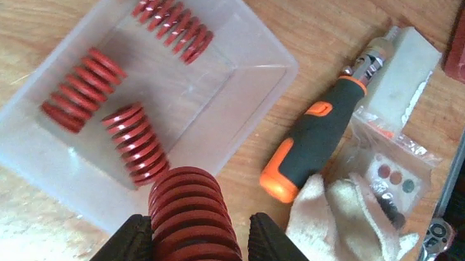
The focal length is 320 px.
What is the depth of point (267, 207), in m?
0.285
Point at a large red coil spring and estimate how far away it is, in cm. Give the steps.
Pixel: (157, 6)
Edge pixels: (158, 38), (187, 9)
Size in the image = √((187 - 158)² + (38 - 9)²) = 41 px
Actual size ≈ 2.8 cm
Distance from the camera = focal length × actual size / size in the image = 320 × 2.8 / 41 = 21.9 cm
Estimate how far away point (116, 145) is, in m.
0.236
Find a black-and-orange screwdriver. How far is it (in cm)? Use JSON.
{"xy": [308, 146], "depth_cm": 24.9}
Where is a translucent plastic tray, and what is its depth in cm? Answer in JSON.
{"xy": [204, 105], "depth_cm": 25.3}
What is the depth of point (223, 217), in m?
0.101
